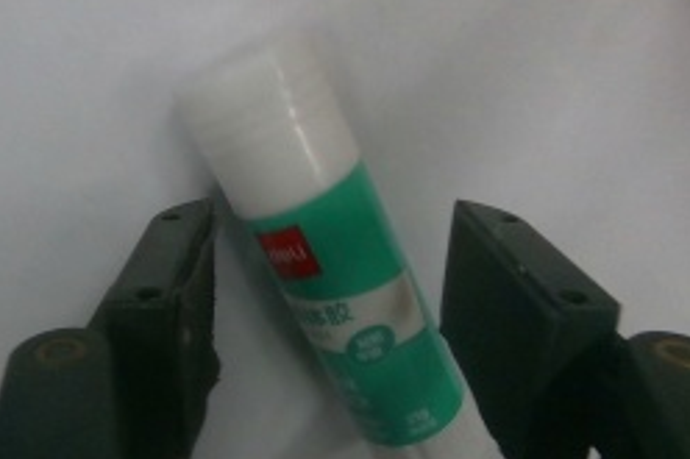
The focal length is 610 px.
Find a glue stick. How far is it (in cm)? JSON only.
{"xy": [271, 132], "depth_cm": 9.8}
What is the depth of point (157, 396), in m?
0.07
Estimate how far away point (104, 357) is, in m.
0.07
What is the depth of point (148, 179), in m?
0.12
